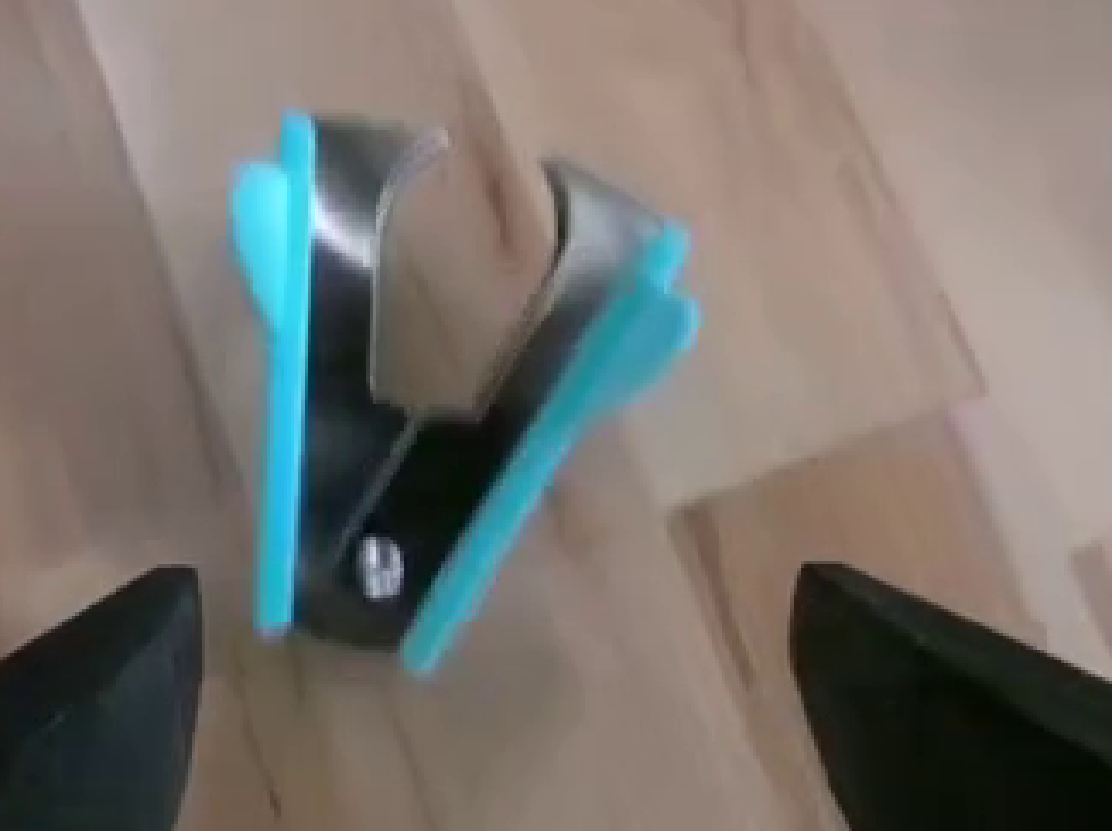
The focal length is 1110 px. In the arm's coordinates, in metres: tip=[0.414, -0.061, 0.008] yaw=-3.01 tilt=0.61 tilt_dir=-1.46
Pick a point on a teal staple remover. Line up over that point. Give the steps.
Teal staple remover: pixel (402, 490)
Spot straight below the gripper: (501, 618)
Offset right in the picture ~ -0.012 m
Offset up in the picture ~ 0.012 m
Picture right, in the arm's axes = (cos(yaw), sin(yaw)) = (cos(-3.01), sin(-3.01)) = (-0.991, -0.131)
Picture up, in the arm's axes = (-sin(yaw), cos(yaw)) = (0.131, -0.991)
Move = offset right * picture right + offset up * picture up = -0.012 * (-0.991, -0.131) + 0.012 * (0.131, -0.991) = (0.013, -0.010) m
Target = tip + move = (0.414, -0.061) + (0.013, -0.010) = (0.427, -0.071) m
Length of the move = sqrt(0.013**2 + (-0.010)**2) = 0.016 m
Lined up to begin with (within 0.02 m)? 0.016 < 0.02, so yes
